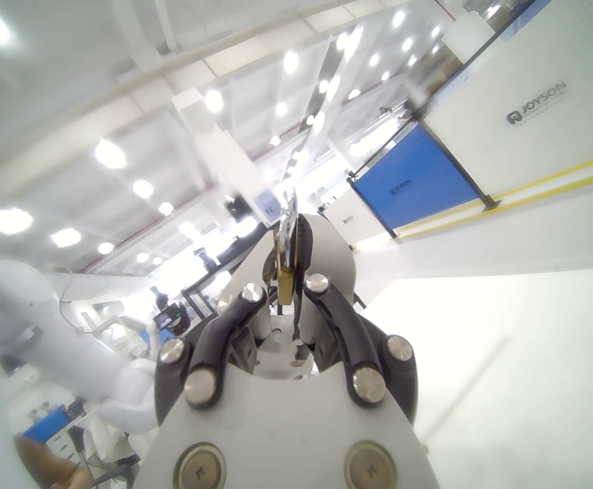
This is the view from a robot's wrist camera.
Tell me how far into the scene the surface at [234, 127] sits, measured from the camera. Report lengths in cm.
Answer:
About 431.7cm.
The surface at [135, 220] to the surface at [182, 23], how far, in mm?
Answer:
Approximately 3676mm.
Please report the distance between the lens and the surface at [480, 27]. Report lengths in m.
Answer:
Close to 4.118m.
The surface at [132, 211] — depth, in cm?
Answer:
I'd estimate 437.6cm.
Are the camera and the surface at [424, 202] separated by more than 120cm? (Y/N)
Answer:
Y
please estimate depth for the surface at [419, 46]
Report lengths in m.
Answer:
5.299m, roughly.
